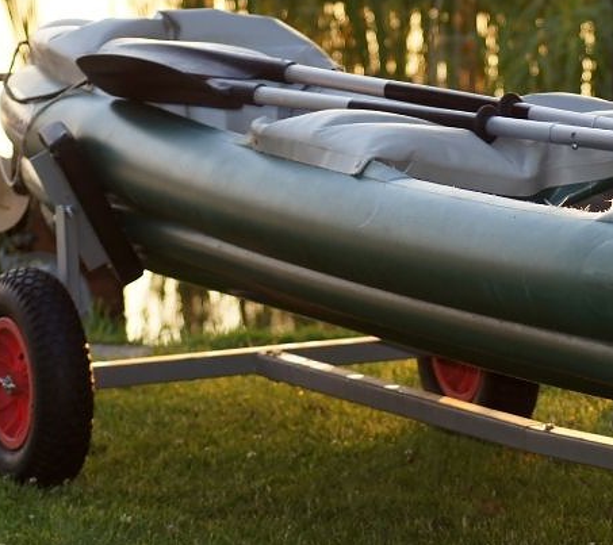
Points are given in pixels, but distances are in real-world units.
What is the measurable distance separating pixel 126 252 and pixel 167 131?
17.8 inches

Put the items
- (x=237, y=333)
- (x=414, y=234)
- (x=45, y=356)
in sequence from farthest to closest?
(x=237, y=333)
(x=45, y=356)
(x=414, y=234)

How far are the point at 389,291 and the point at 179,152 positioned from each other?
0.96 meters

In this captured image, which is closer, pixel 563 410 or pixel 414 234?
pixel 414 234

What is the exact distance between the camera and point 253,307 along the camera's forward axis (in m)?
10.7

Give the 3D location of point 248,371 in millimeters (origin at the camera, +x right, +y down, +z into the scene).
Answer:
(-131, 222, 7023)

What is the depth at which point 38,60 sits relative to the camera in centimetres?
769

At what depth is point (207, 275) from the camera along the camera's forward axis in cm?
664

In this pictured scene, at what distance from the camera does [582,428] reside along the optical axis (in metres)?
7.56

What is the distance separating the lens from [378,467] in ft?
23.2

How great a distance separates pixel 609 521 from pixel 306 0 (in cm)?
493

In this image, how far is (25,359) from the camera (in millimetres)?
6824

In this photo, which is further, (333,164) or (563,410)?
(563,410)

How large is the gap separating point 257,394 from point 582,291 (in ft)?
10.8

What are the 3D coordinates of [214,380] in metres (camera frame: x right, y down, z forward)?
(-0.25, 0.29, 8.46)

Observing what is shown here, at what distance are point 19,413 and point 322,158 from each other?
4.71 feet

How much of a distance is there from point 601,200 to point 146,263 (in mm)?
1317

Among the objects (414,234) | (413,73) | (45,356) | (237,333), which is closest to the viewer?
(414,234)

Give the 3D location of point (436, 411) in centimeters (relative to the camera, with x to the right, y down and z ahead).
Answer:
(26, 27, 613)

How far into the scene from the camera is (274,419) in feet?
25.4

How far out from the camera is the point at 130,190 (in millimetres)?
6687

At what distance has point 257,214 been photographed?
5951 millimetres

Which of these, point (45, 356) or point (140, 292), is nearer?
point (45, 356)
